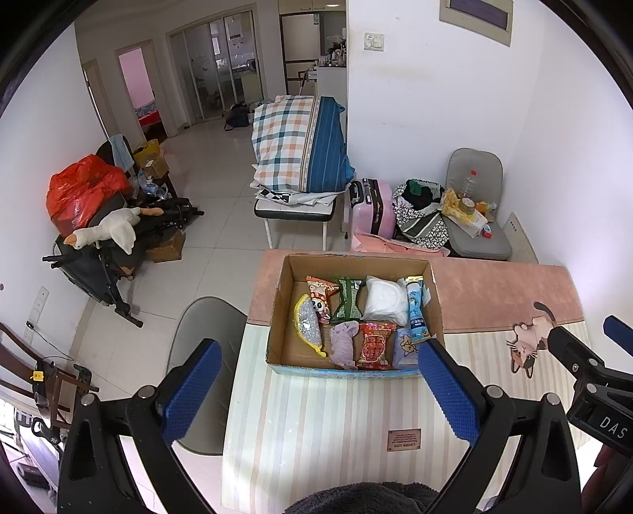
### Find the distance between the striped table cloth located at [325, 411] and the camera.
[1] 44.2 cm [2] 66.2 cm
[1]

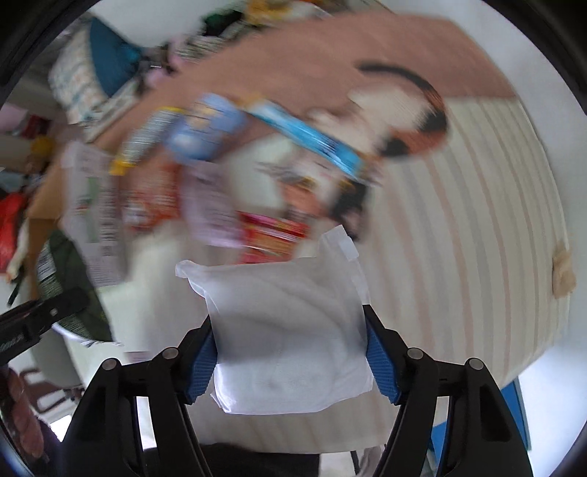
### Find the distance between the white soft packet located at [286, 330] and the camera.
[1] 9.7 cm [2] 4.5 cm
[1]

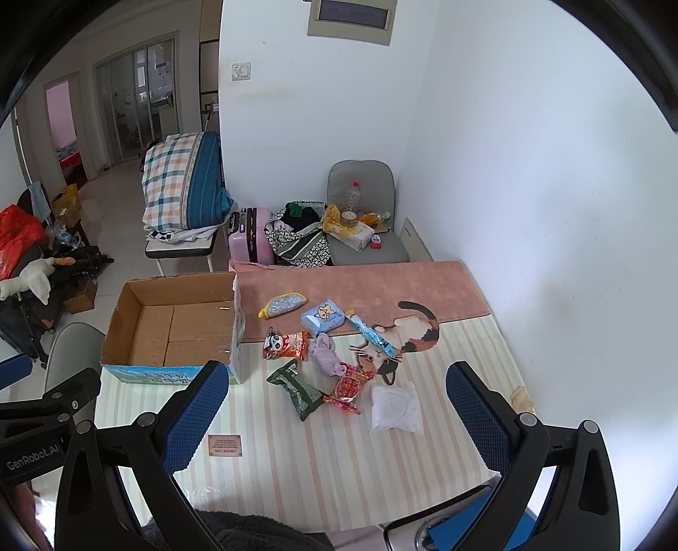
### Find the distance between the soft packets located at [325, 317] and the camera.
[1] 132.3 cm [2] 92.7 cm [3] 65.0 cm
[3]

